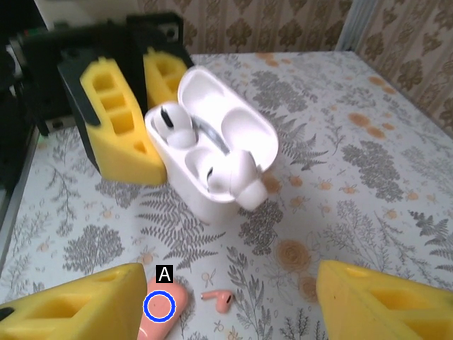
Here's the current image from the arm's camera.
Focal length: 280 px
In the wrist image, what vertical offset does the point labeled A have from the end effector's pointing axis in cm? 15.3 cm down
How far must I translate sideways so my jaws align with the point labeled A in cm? 6.5 cm left
